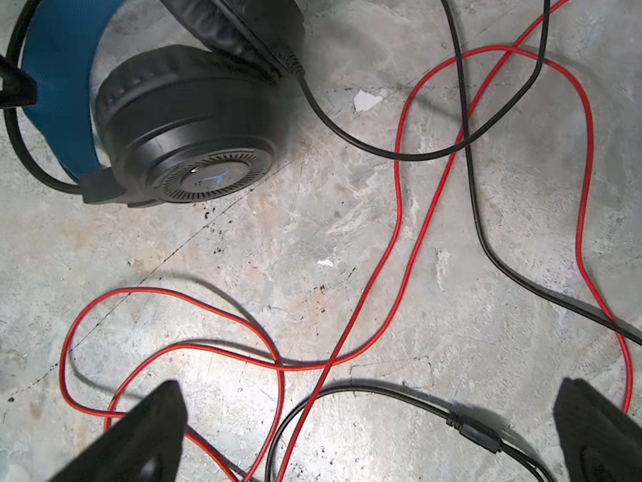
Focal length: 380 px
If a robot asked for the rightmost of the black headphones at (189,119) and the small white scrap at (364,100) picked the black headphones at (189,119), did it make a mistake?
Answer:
yes
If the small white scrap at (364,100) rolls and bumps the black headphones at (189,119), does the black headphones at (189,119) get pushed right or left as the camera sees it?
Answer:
left
